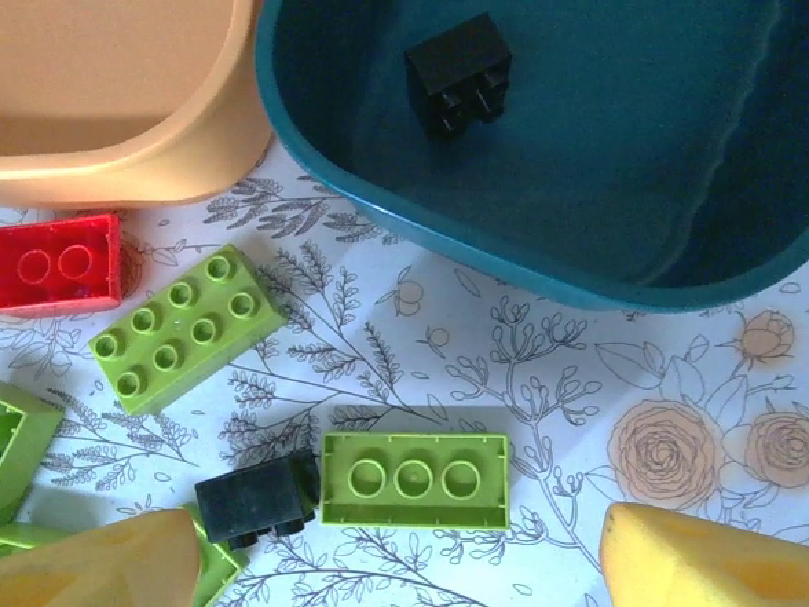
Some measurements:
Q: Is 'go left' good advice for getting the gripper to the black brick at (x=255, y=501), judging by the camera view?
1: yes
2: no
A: 1: yes
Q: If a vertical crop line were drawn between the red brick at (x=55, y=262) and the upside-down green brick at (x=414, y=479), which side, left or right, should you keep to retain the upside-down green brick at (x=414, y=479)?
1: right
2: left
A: 1: right
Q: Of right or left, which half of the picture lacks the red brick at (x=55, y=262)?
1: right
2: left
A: 1: right
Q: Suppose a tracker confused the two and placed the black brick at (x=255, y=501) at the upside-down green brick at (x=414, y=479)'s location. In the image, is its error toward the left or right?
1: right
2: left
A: 1: right
